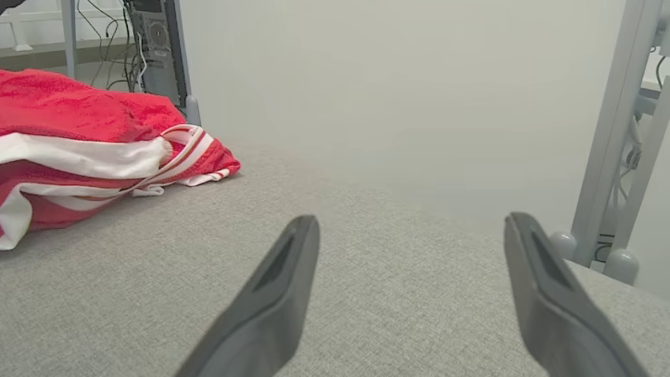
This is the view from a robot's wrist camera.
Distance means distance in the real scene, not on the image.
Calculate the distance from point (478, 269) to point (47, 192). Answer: 11.2 inches
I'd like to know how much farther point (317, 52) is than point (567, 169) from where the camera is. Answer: 10.3 inches
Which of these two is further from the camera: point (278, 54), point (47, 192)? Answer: Point (278, 54)
